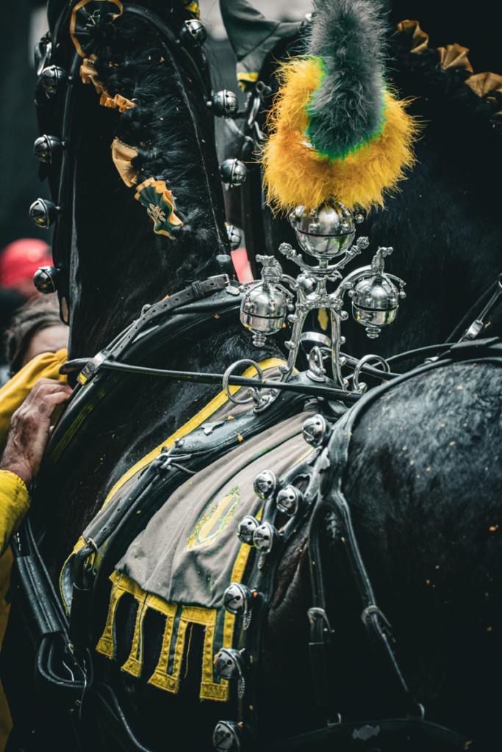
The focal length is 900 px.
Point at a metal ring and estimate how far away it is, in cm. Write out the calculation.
Position in the image: (228, 374)
Opposite edges: (230, 400), (248, 358)
Size in the image = √((248 − 230)² + (400 − 358)²) = 46 px
True size ≈ 5.5 cm
Depth = focal length × true size / size in the image = 900 × 5.5 / 46 = 107.6 cm
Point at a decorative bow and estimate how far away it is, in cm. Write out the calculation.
Position in the image: (159, 205)
Opposite edges: (147, 181), (171, 239)
Size in the image = √((171 − 147)² + (239 − 181)²) = 63 px
True size ≈ 8.9 cm
Depth = focal length × true size / size in the image = 900 × 8.9 / 63 = 127.1 cm
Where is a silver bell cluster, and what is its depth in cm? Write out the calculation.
Position in the image: (314, 291)
Opposite edges: (256, 409), (361, 215)
Size in the image = √((361 − 256)² + (409 − 215)²) = 221 px
True size ≈ 25.8 cm
Depth = focal length × true size / size in the image = 900 × 25.8 / 221 = 105.1 cm
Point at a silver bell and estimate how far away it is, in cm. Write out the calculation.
Position in the image: (323, 229)
Opposite edges: (291, 224), (354, 233)
Size in the image = √((354 − 291)² + (233 − 224)²) = 64 px
True size ≈ 7.3 cm
Depth = focal length × true size / size in the image = 900 × 7.3 / 64 = 102.7 cm
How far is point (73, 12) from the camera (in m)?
1.314
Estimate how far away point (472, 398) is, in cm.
88.9
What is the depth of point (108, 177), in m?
1.356
